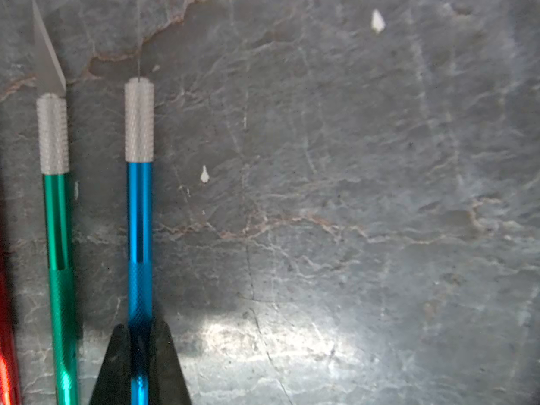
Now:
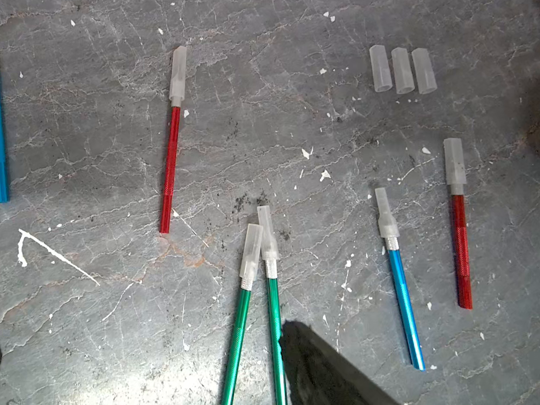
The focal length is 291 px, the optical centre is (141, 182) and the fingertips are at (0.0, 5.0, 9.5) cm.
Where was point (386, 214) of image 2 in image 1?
out of view
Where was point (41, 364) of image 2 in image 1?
out of view
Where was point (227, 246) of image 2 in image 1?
out of view
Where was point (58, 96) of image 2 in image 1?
[291, 238]
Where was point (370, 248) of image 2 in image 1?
out of view
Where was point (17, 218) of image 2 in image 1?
out of view
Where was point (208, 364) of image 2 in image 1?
out of view
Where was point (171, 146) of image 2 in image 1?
out of view
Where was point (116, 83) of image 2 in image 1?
[462, 220]
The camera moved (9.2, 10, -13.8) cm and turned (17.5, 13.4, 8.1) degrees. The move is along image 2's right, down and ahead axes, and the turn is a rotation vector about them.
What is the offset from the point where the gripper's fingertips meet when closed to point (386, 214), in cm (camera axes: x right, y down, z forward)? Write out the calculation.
Match in image 1: out of view, so can't triangulate
Depth: about 24.9 cm
Right of the camera = (x - centre x) * depth / focal length = (386 - 141) * 24.9 / 291 = 21.0 cm
Down from the camera = (y - centre y) * depth / focal length = (214 - 182) * 24.9 / 291 = 2.7 cm
Offset = (right, down, depth) - fingertips = (21.0, 2.7, 24.9) - (0.0, 5.0, 9.5) = (21.0, -2.3, 15.4) cm
Between the fingers? no
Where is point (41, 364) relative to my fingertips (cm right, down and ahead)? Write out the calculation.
Match in image 1: out of view, so can't triangulate
Depth: about 20.3 cm
Right of the camera: about -7.0 cm
Down from the camera: about 11.9 cm
Offset = (right, down, depth) - fingertips = (-7.0, 11.9, 20.3) - (0.0, 5.0, 9.5) = (-7.0, 6.9, 10.8) cm
Between the fingers? no
